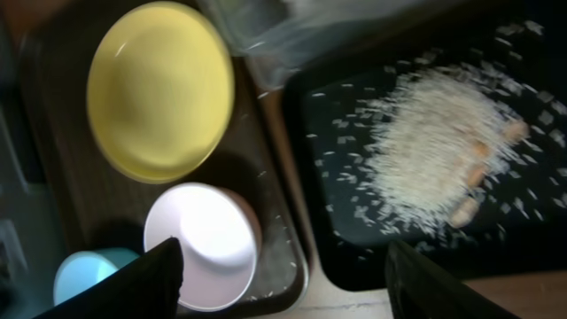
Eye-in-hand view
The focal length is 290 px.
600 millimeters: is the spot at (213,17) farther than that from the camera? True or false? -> False.
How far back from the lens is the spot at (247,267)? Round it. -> I'd say 29 centimeters.
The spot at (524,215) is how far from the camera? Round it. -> 23 centimeters.
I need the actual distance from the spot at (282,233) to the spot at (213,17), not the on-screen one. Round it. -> About 23 centimeters.
